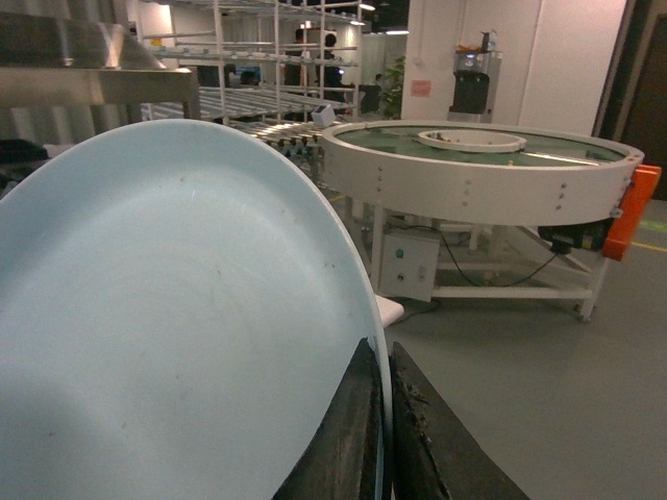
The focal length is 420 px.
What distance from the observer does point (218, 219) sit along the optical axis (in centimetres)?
13.6

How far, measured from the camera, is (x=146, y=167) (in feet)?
0.47

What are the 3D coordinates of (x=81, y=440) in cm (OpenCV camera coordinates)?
(-7.8, 5.5, 12.7)

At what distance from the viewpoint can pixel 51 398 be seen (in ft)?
0.44

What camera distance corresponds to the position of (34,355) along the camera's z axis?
142 mm

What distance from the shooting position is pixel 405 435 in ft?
0.25

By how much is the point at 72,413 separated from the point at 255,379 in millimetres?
66

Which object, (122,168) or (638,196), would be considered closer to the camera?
(122,168)

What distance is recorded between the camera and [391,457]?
3.42 inches

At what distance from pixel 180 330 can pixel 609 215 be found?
2.08m

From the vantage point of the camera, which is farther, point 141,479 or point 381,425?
point 141,479

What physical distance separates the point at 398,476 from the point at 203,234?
0.09m

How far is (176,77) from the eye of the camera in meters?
1.15

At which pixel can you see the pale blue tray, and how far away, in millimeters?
(177, 322), 131 millimeters

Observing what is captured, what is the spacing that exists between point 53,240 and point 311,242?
0.349 ft

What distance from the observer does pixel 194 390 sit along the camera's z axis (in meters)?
0.12

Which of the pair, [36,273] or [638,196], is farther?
[638,196]

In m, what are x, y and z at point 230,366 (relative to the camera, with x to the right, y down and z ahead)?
(-0.031, 0.030, 0.119)
